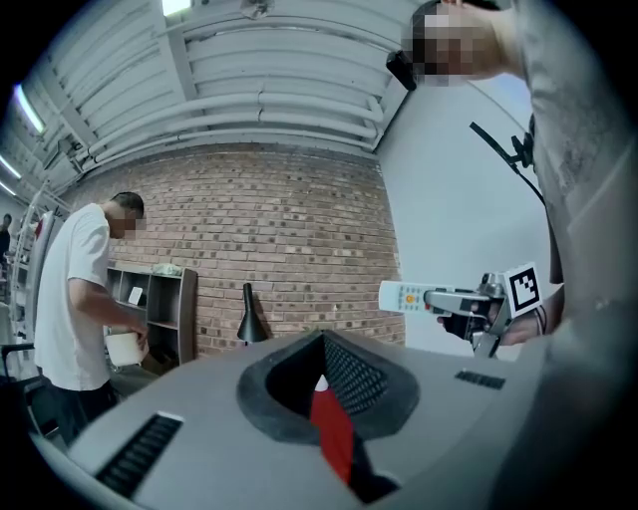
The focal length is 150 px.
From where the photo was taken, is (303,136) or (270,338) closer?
(270,338)

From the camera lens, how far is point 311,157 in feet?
4.023

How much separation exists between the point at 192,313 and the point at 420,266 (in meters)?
1.486

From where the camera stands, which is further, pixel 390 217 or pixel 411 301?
pixel 390 217

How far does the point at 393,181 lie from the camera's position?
1.199 meters

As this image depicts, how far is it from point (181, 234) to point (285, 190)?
2.705 feet

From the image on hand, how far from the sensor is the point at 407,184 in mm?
1033

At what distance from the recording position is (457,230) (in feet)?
2.150

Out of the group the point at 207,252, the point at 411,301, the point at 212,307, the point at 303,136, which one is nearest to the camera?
the point at 411,301

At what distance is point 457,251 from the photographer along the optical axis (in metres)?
0.655

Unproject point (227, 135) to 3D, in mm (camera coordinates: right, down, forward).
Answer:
(-927, -1203, 1139)

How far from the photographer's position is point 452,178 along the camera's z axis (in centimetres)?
66.0

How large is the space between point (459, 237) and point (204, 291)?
1.507 metres

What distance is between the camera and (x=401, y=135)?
1049 mm

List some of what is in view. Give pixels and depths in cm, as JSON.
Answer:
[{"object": "remote", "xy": [401, 296], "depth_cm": 25.1}]

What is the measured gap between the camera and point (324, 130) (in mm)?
1171

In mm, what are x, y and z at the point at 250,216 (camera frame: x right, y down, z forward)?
(-475, -264, 965)

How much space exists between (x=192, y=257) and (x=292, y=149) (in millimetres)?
1221
